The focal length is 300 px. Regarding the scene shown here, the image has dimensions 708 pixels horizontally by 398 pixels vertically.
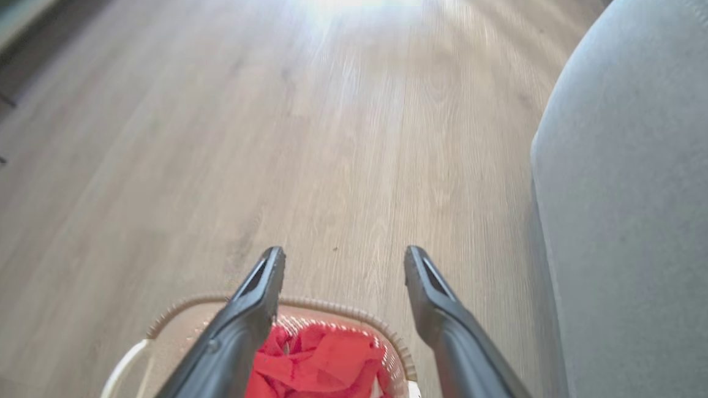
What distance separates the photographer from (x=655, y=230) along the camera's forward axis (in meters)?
0.20

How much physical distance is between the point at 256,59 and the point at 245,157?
1.225 feet

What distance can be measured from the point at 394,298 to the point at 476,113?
1.324 feet

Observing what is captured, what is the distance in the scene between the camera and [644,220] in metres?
0.20

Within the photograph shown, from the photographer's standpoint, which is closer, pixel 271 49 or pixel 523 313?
pixel 523 313

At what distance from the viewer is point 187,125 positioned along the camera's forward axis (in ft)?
2.48

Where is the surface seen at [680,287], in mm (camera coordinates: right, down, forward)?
(188, 51, 174)

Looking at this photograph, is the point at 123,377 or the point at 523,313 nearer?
the point at 123,377

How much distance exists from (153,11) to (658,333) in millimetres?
1648

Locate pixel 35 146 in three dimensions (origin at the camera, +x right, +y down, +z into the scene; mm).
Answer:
(-946, -157, 835)

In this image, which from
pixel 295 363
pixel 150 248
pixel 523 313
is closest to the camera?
pixel 295 363

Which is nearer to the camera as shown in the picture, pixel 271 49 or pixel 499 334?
pixel 499 334

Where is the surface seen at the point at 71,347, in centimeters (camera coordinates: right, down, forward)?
(-48.8, 25.7, 48.2)

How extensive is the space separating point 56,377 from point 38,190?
20.72 inches

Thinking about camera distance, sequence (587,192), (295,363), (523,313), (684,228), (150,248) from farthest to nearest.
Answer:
1. (150,248)
2. (523,313)
3. (295,363)
4. (587,192)
5. (684,228)

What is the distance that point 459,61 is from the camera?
2.316ft

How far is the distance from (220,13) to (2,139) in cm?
82.9

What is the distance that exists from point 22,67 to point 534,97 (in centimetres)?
183.9

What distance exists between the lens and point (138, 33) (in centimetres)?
110.2

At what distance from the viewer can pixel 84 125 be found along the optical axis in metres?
0.85

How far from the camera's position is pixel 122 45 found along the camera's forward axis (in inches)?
42.35

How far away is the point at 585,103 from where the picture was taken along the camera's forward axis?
0.27 metres

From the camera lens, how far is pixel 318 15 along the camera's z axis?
92.9 cm
